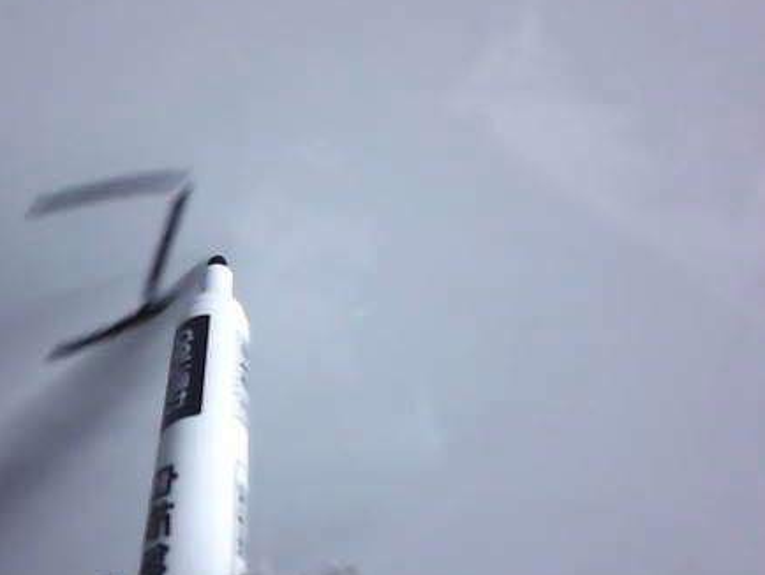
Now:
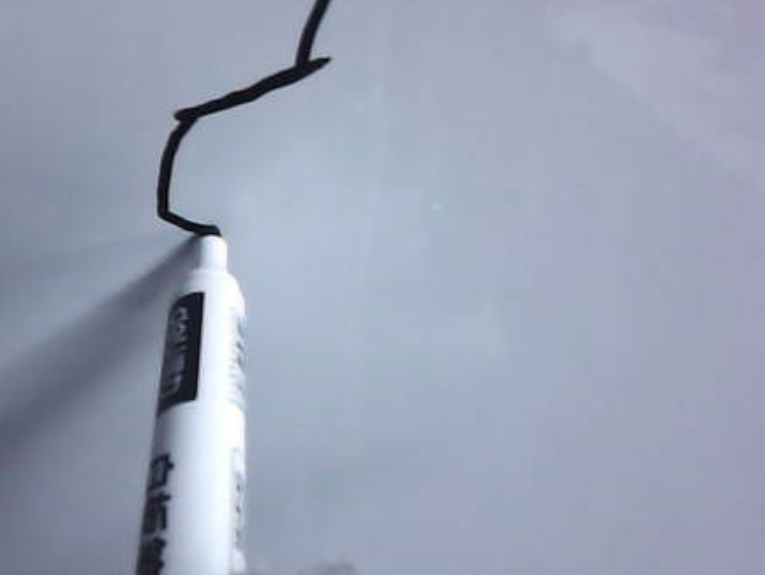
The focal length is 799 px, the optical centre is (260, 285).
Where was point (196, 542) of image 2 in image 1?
moved
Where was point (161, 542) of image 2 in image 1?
on the gripper
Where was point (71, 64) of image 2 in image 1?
out of view
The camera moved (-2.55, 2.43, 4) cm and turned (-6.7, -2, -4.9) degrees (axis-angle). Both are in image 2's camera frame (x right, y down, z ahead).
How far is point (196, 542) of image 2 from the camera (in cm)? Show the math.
Match in image 1: it moved, so can't triangulate
Estimated depth ≈ 10.7 cm
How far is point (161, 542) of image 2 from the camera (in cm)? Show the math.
Match in image 1: it moves with the camera, so can't triangulate
Estimated depth ≈ 10.8 cm
